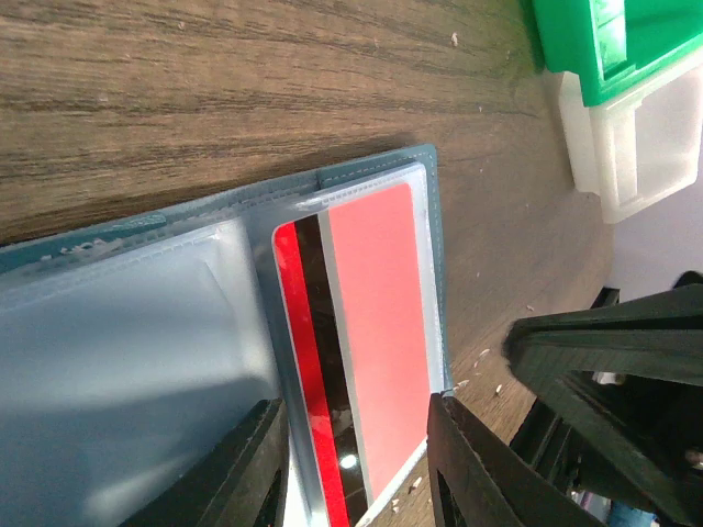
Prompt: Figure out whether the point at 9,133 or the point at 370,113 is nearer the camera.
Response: the point at 9,133

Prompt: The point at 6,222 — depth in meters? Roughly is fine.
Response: 0.06 m

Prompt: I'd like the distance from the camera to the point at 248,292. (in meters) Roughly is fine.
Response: 0.09 m

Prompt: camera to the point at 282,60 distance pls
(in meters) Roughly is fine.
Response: 0.10 m

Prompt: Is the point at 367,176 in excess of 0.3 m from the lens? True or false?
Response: false

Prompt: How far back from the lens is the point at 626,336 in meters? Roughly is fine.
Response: 0.13 m

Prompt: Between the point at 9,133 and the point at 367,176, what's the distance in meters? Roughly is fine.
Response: 0.08 m

